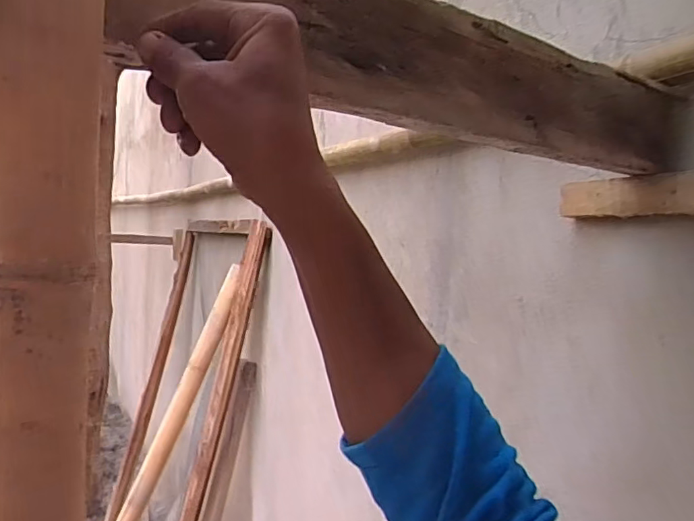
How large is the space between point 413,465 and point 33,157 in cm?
25.8

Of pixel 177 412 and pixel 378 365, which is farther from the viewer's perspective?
pixel 177 412

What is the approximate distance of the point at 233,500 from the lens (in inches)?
75.02

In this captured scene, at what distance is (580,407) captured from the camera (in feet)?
2.731

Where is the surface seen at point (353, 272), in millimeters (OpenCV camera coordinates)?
(4, 7, 296)

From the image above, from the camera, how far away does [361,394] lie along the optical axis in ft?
1.025

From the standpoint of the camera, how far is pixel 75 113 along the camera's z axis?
0.897 ft

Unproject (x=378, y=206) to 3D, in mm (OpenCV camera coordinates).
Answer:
(75, -129, 1256)

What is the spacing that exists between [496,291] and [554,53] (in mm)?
453

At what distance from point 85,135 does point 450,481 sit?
0.905ft

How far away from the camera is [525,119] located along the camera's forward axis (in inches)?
21.89

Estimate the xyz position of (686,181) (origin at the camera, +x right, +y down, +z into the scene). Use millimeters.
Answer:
(419, -97, 668)

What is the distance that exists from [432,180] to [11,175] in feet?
3.057

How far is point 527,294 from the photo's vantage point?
88.4 centimetres

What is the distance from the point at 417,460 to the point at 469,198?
0.778 meters

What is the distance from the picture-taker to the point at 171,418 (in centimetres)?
172.9

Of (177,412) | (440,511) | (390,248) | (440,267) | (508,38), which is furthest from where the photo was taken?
(177,412)

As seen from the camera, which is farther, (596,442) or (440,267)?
(440,267)

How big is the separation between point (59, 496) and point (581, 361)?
745 mm

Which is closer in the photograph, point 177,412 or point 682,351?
point 682,351

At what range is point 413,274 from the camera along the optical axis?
114.3 centimetres

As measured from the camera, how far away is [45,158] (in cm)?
25.7

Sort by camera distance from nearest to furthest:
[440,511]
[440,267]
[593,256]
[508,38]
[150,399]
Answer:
[440,511]
[508,38]
[593,256]
[440,267]
[150,399]
